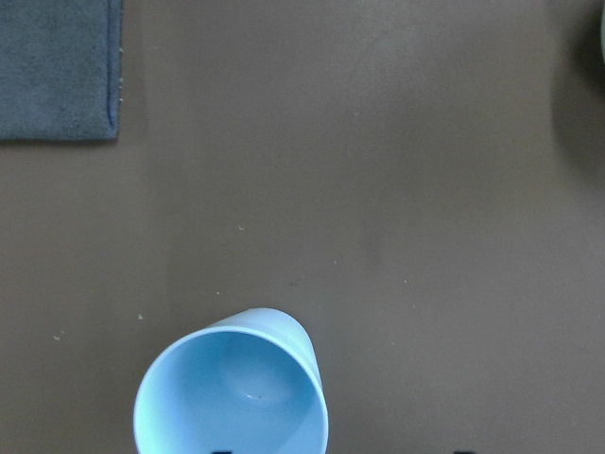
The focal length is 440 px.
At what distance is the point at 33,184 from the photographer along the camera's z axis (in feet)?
0.857

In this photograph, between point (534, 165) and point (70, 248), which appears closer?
point (534, 165)

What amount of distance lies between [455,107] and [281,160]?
101 millimetres

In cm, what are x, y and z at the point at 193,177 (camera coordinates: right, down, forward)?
(-6.4, -2.8, 25.3)

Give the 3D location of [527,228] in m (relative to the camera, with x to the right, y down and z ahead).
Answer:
(0.123, 0.002, 0.239)

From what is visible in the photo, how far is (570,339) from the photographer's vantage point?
23.9cm

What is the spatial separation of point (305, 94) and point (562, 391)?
21.8 cm

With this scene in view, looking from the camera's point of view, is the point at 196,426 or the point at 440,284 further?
the point at 440,284

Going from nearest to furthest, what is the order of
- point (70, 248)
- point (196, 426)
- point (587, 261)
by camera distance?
point (196, 426), point (587, 261), point (70, 248)

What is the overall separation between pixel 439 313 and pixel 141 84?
215mm

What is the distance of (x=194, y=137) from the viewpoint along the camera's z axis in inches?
9.95

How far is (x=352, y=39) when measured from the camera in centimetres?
24.4

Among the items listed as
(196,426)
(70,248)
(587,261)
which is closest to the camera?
(196,426)

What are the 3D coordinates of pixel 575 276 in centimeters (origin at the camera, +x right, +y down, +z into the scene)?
(14.8, 2.8, 23.8)

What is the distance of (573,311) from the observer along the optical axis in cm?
23.8

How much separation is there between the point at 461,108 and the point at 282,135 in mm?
101

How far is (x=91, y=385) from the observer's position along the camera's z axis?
10.27 inches

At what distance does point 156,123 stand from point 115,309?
0.368 ft

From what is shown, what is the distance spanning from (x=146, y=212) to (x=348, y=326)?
0.135 meters

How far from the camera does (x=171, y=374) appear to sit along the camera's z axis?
191mm

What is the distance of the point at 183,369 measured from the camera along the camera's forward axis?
0.205m

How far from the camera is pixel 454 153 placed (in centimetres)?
24.2

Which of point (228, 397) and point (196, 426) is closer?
point (196, 426)
